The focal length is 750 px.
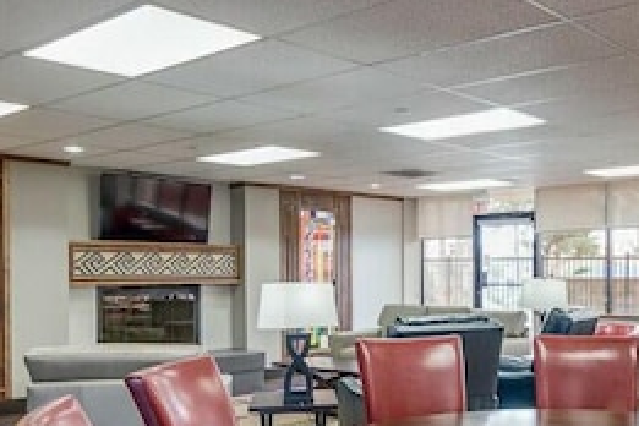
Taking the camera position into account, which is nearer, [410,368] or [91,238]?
[410,368]

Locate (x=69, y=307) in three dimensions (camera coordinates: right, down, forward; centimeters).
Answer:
(-242, 99, 834)

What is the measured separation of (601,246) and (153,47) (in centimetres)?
691

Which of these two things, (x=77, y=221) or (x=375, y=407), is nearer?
(x=375, y=407)

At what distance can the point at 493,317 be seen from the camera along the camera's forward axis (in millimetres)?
8404

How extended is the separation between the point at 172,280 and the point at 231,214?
116cm

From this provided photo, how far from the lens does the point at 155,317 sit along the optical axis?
29.5ft

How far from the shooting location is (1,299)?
7756mm

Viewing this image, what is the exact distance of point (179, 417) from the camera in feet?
7.20

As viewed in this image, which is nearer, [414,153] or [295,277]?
[414,153]

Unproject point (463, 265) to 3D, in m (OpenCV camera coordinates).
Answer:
(2.14, 0.78, 10.87)

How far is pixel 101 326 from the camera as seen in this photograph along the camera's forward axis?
28.2 ft

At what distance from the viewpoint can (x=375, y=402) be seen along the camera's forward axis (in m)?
2.93

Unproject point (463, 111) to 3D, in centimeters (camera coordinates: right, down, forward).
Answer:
(99, -68, 506)

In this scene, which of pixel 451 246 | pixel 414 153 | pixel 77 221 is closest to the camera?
pixel 414 153

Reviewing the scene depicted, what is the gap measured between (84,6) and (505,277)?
26.0 feet

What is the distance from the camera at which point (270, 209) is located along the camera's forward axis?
977 centimetres

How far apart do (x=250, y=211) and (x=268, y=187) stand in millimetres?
392

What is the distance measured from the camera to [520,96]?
179 inches

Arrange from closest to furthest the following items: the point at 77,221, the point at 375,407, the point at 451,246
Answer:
1. the point at 375,407
2. the point at 77,221
3. the point at 451,246

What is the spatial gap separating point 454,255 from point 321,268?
6.83 feet

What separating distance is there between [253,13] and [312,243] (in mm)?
6919

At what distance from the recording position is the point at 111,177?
8.61 metres
